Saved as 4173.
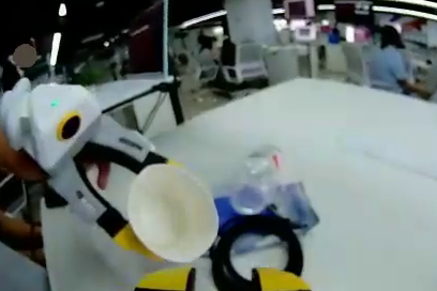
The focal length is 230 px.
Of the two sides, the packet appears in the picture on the right.
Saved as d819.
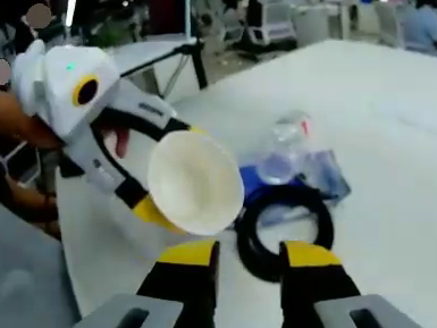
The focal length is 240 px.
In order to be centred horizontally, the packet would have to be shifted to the left.
